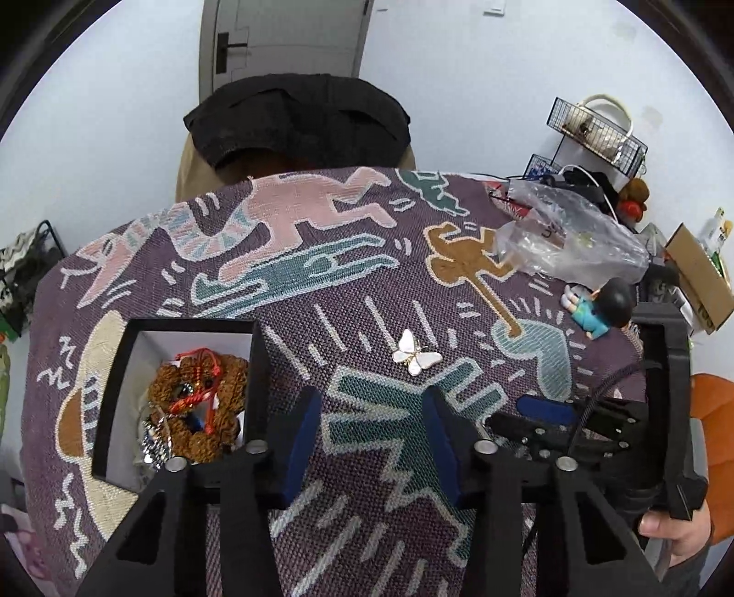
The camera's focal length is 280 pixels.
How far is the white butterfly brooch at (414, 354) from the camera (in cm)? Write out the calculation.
Actual span ≈ 3.3 cm
Endpoints: (398, 342), (429, 367)
Span in the image = √((429 − 398)² + (367 − 342)²) = 40 px
Depth = focal length × actual span / span in the image = 280 × 3.3 / 40 = 23.1 cm
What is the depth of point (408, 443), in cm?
19.2
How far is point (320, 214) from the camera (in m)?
0.35
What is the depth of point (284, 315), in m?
0.24
